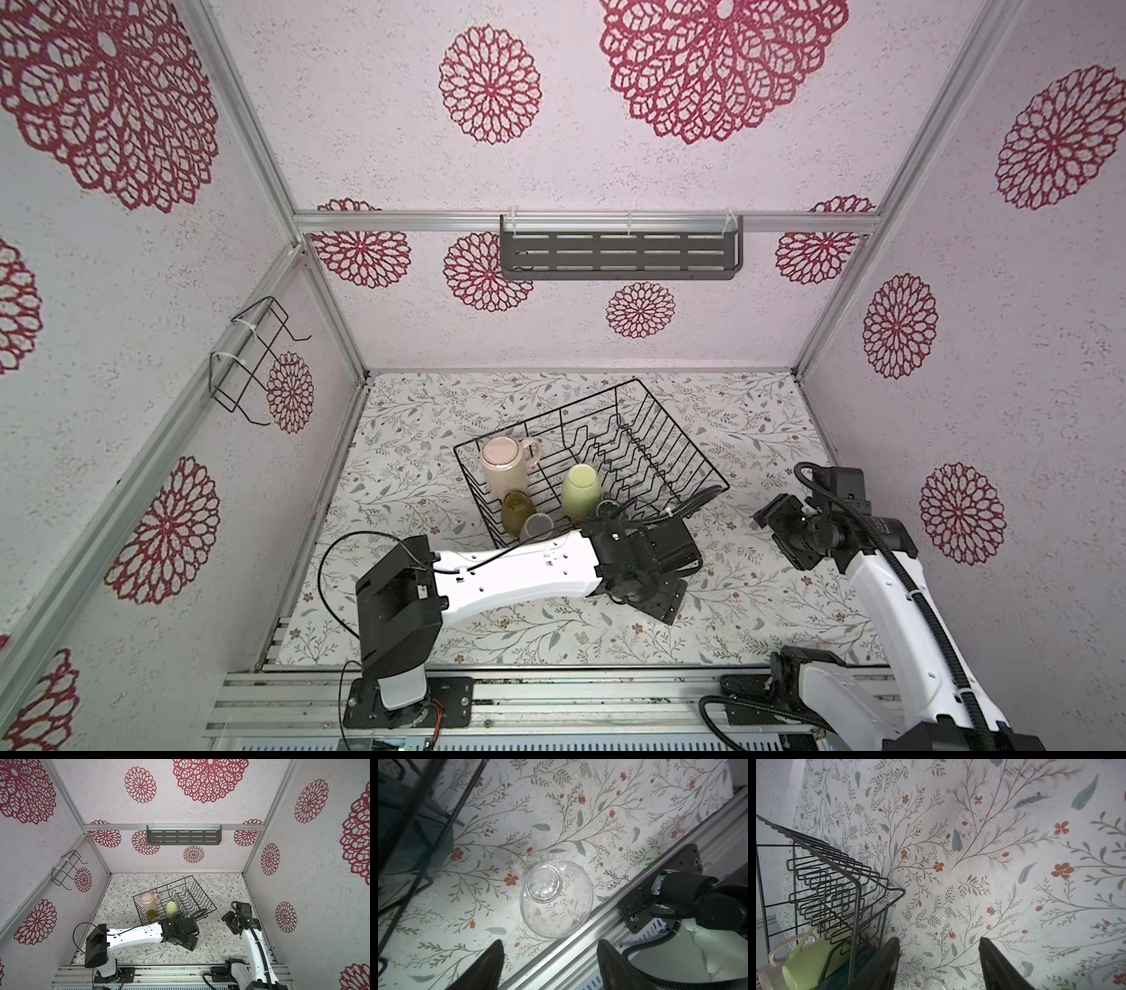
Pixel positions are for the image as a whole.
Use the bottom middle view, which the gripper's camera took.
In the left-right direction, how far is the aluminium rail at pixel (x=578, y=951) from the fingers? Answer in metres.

0.05 m right

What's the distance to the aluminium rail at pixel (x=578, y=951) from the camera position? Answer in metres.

~0.23 m

